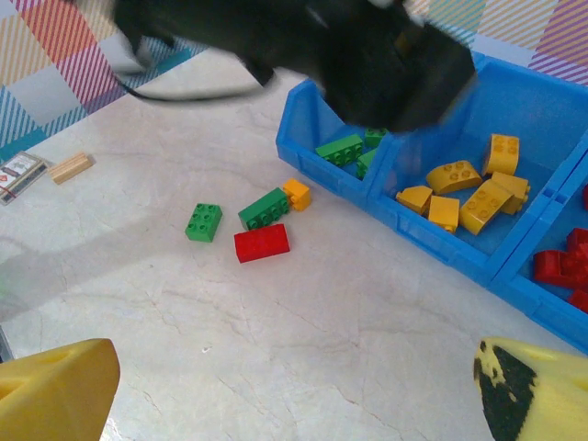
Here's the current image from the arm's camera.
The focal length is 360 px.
Measured point to point, the red brick at pixel [261, 243] and the printed card at pixel [20, 172] are 17 inches apart.
Measured point to point, the small green brick at pixel [204, 221] and the small yellow brick at pixel [296, 193] are 5 inches apart.
Measured point to point, the tan wooden block at pixel [71, 166] and the long green brick at pixel [265, 209] are 14 inches apart.
Physically, out of the long green brick at pixel [265, 209] and the small yellow brick at pixel [296, 193], the larger is the long green brick.
For the long green brick at pixel [265, 209] versus the printed card at pixel [20, 172], the deeper object is the printed card.
Checking the tan wooden block at pixel [71, 166] against the small green brick at pixel [204, 221], the one with less depth is the small green brick.
The span of the small yellow brick at pixel [296, 193] from edge to edge is 1 inch.
